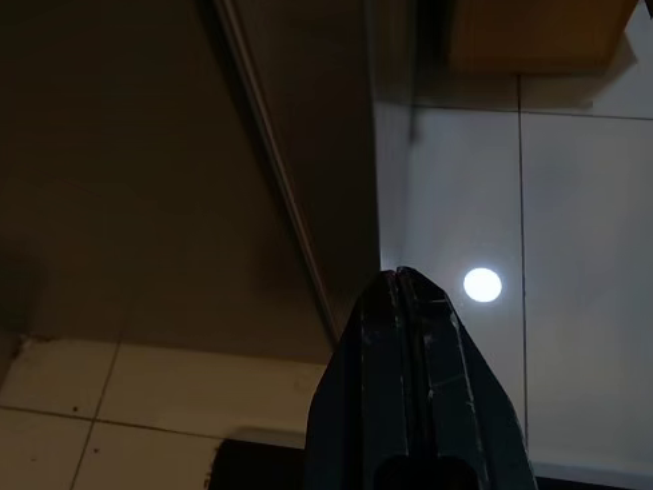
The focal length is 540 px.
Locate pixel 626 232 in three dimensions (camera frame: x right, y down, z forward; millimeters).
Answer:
(465, -18, 796)

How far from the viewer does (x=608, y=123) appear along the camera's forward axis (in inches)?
34.33

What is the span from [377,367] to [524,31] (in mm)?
896

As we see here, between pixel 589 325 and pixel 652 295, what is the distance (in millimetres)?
113

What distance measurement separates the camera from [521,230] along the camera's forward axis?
2.667 feet

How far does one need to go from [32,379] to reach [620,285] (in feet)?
2.910

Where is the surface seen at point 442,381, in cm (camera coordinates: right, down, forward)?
(1.6, 1.9, 7.3)

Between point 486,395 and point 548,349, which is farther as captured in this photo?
point 548,349

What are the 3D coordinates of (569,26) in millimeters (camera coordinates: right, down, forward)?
(391, -352, 819)

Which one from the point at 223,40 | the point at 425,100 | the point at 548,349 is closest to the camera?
the point at 223,40

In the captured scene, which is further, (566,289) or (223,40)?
(566,289)

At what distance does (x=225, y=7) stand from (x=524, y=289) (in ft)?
2.297

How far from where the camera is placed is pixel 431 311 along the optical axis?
84mm

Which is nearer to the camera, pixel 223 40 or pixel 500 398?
pixel 500 398

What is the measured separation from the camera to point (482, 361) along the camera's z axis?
7.7 cm

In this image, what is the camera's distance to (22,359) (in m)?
0.837

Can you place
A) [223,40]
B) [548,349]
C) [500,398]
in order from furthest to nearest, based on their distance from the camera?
[548,349] > [223,40] > [500,398]

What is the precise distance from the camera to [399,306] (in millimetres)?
87

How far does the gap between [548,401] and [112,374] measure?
622 mm

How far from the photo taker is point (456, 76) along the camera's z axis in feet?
3.148

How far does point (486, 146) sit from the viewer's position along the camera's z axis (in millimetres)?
882

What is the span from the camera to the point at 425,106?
36.87 inches

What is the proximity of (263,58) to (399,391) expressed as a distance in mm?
158
